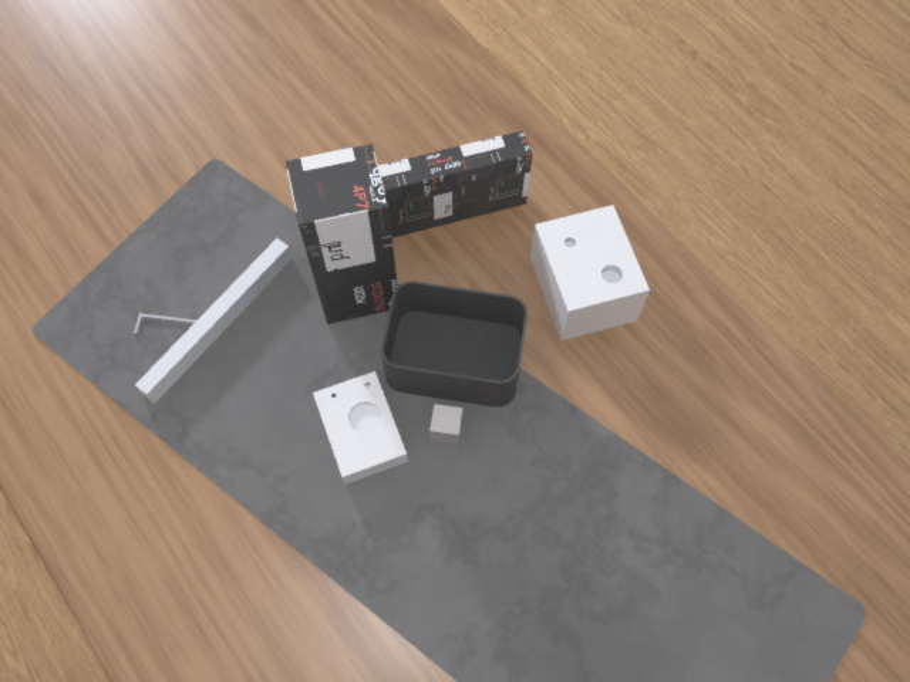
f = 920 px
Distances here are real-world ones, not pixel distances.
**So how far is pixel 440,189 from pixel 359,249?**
Around 5 in.

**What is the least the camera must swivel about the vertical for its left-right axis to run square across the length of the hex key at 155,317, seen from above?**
Around 83 deg.

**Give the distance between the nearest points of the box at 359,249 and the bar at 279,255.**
Around 1 in.

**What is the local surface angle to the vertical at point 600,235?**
Around 90 deg.

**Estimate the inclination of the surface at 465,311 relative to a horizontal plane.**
Around 88 deg.

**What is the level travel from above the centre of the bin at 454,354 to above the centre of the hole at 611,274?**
Around 5 in.

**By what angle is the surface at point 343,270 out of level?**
Around 90 deg.

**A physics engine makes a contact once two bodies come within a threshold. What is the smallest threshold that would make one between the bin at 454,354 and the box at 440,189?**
Around 3 in.

